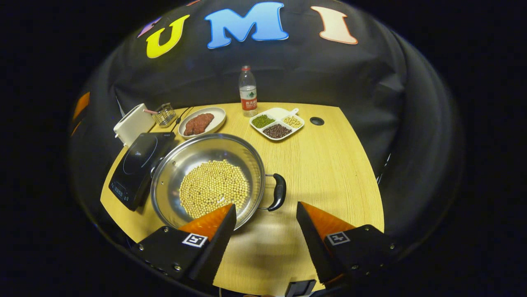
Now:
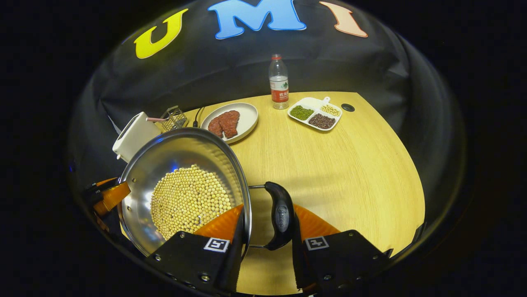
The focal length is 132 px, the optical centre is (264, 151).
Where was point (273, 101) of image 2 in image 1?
[242, 108]
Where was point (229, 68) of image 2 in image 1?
[215, 76]
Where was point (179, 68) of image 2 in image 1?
[177, 71]
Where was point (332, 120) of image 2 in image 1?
[288, 131]
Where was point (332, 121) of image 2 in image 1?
[288, 132]
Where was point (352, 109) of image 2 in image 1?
[321, 123]
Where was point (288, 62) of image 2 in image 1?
[262, 72]
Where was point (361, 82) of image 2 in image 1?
[345, 96]
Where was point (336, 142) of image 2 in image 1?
[282, 153]
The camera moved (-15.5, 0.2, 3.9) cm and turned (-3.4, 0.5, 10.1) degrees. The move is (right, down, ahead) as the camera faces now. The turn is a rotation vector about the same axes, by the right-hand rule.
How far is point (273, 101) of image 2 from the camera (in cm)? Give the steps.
Same point in image 1: (242, 108)
Lens distortion: too large to triangulate
Estimated depth ≈ 43.6 cm
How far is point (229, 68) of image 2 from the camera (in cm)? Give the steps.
Same point in image 1: (215, 76)
Lens distortion: too large to triangulate
Estimated depth ≈ 41.6 cm
